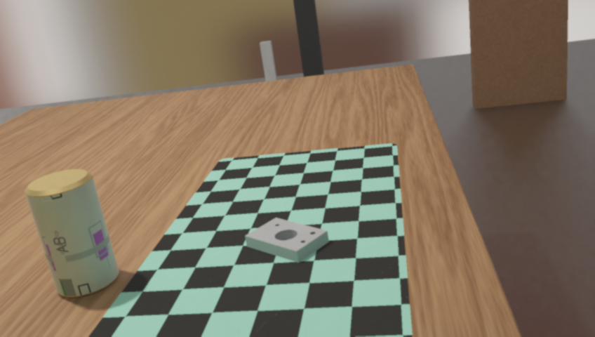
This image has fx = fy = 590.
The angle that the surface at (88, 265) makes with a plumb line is 0 deg.
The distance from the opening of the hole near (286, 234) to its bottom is 1 cm.
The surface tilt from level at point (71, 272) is 90 deg.
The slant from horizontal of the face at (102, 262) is 90 deg.
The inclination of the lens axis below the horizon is 20 deg.
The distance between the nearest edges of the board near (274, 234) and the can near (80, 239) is 14 cm.
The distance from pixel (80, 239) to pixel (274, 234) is 20 cm.
